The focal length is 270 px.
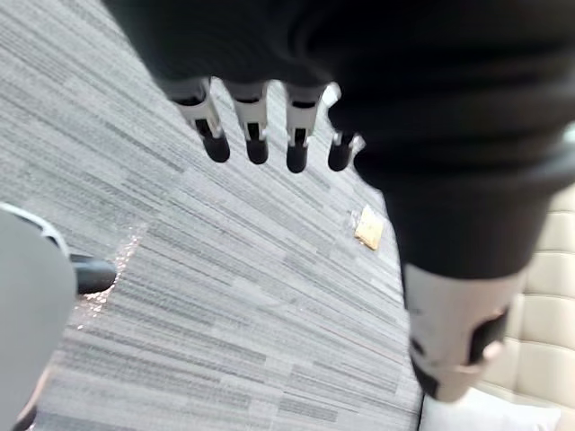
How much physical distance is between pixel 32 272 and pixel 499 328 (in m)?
0.32

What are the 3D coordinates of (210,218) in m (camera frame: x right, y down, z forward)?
(-0.188, -0.010, 0.611)

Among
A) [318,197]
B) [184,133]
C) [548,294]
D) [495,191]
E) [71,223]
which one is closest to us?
[495,191]

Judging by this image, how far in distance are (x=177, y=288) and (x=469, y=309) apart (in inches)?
21.97

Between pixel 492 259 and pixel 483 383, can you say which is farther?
pixel 483 383

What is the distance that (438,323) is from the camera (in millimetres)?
110

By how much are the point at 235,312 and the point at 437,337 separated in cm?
56.2

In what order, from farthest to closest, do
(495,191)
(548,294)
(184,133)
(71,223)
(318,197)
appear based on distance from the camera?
(548,294)
(318,197)
(184,133)
(71,223)
(495,191)

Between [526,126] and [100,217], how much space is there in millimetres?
598

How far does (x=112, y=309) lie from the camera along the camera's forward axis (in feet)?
1.62

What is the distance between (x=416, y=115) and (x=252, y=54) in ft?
0.20

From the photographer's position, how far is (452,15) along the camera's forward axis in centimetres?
6.3

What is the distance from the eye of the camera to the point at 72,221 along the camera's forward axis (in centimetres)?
47.7

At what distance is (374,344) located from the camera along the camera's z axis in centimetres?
84.9

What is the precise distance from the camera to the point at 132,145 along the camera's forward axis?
54.2cm

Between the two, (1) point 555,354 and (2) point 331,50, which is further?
(1) point 555,354

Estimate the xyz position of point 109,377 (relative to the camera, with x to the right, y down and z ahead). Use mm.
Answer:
(-326, 272, 478)

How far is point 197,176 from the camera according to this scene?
1.982 ft

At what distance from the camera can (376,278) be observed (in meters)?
0.89

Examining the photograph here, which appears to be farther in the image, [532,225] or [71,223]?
[71,223]

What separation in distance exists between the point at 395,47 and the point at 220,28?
0.06 m

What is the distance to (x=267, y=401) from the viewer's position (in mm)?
638

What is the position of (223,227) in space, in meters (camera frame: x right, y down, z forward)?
(-0.164, 0.010, 0.625)
